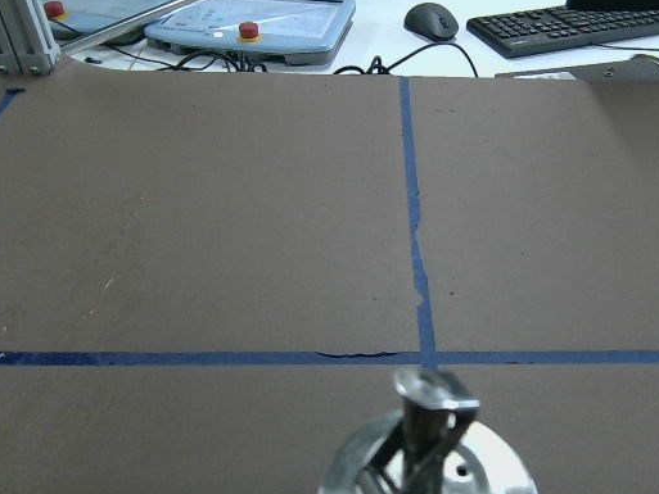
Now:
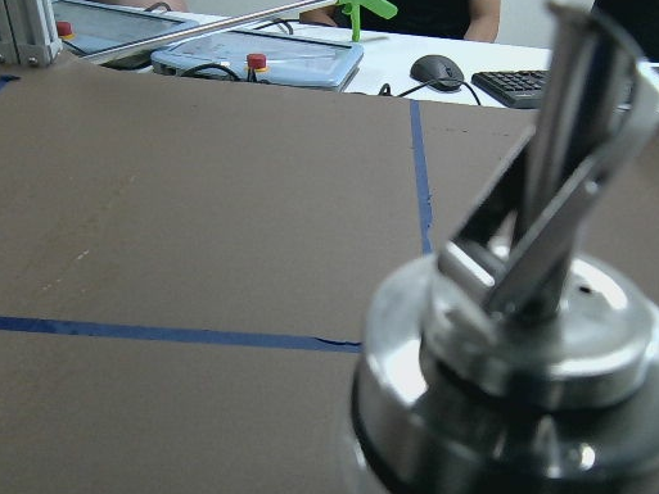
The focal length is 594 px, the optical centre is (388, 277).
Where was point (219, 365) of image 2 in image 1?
[236, 385]
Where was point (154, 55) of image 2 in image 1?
[148, 30]
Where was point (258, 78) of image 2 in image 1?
[251, 54]
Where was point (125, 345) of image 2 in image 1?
[156, 372]
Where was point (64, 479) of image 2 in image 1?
out of view
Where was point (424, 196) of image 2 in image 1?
[413, 192]
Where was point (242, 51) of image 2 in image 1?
[233, 16]
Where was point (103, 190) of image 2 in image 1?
[118, 212]
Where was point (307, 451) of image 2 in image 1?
[315, 460]
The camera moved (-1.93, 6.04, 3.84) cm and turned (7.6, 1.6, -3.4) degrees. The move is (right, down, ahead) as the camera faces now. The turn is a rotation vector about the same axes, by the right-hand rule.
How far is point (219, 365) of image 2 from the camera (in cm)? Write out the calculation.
In image 1: (236, 385)
Lens distortion: small
Without the rotation = (236, 385) rotated by (-7.6, -1.6, 3.4) degrees = (204, 460)
Disparity in y = 460 - 365 = 95 px
Pixels from centre = 460 - 277 = 183 px
Depth = (focal length * move down - pixels from centre * move ahead) / disparity = (594 * 6.04 - 183 * 3.84) / 95 = (3587.76 - 702.72) / 95 = 2885.04 / 95 = 30.4 cm
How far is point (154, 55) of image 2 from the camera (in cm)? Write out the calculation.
In image 1: (148, 30)
Lens distortion: small
Without the rotation = (148, 30) rotated by (-7.6, -1.6, 3.4) degrees = (152, 102)
Disparity in y = 102 - 55 = 47 px
Pixels from centre = 102 - 277 = -175 px
Depth = (focal length * move down - pixels from centre * move ahead) / disparity = (594 * 6.04 - (-175) * 3.84) / 47 = (3587.76 - (-672)) / 47 = 4259.76 / 47 = 90.6 cm
